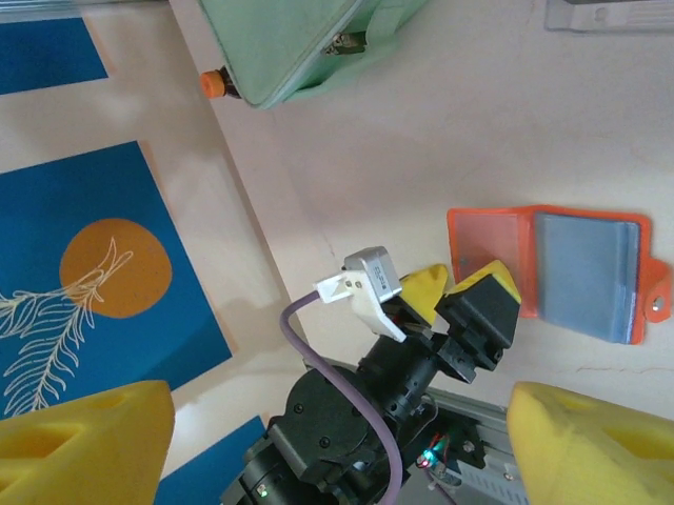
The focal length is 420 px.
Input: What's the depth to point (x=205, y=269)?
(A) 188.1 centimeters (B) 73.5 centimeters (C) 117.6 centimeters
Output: B
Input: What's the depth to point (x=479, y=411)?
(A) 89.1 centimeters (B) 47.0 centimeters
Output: B
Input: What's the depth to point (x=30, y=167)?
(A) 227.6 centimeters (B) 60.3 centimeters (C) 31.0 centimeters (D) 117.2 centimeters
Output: B
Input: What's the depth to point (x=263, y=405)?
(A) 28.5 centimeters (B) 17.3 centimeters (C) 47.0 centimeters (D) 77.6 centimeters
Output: D
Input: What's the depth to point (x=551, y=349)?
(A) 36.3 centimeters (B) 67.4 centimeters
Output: A
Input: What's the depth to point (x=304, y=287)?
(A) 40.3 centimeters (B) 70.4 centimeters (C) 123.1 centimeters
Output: B
